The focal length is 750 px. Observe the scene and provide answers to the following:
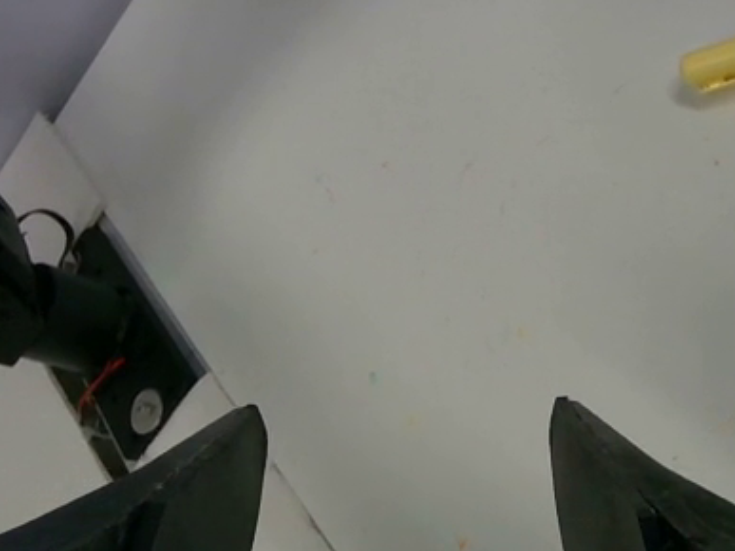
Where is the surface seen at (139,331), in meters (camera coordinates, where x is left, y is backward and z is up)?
(0.151, -0.512, -0.038)

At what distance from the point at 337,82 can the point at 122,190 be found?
0.700 ft

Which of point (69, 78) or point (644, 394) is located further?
point (69, 78)

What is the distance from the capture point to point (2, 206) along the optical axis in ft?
1.44

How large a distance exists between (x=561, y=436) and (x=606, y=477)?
1.44 inches

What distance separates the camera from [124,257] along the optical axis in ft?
1.85

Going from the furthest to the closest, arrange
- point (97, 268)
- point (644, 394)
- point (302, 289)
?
point (97, 268)
point (302, 289)
point (644, 394)

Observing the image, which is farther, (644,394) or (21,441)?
(21,441)

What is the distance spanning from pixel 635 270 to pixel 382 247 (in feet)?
0.47

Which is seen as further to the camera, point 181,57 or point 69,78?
point 69,78

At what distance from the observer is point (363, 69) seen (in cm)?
46.4

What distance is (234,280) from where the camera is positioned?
0.48 m

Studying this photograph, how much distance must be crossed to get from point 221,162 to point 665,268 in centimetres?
32.2

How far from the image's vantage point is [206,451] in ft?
0.38

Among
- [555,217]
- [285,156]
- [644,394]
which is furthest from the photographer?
[285,156]

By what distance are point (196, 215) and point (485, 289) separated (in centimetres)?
24.3

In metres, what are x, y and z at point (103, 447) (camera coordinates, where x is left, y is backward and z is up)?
(0.176, -0.512, -0.116)

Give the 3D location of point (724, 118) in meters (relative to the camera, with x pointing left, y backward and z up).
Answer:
(-0.151, -0.310, 0.067)

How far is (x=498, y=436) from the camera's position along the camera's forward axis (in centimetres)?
32.9

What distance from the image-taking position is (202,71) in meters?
0.57

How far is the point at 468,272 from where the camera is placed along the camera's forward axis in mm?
368

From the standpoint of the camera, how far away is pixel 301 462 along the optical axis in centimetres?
39.7
